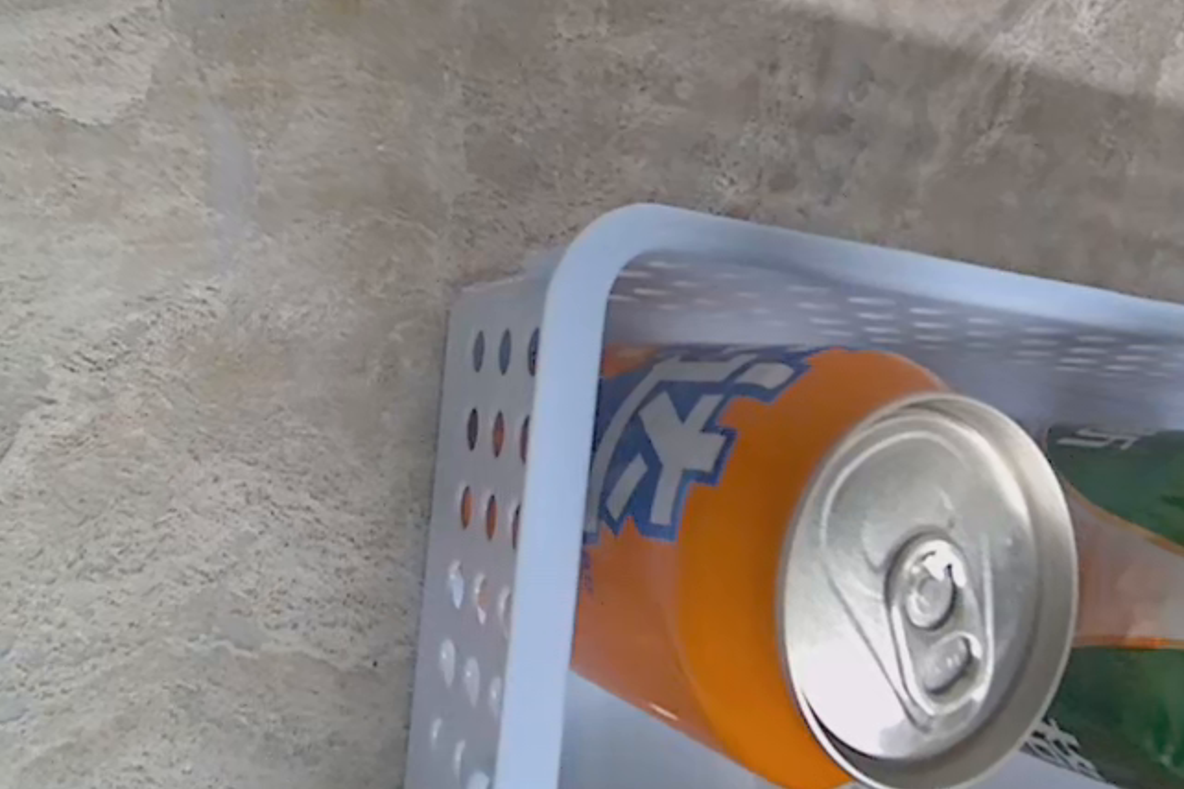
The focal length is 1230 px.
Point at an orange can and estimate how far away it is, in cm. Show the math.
Position in the image: (830, 563)
Edges: (587, 548), (1073, 595)
Size in pixels = √((1073 - 587)² + (595 - 548)²) = 488 px
Real size ≈ 7.3 cm
Depth = focal length · real size / size in pixels = 1230 · 7.3 / 488 = 18.4 cm
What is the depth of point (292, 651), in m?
0.256
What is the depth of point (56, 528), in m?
0.239
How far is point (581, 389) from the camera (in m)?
0.192
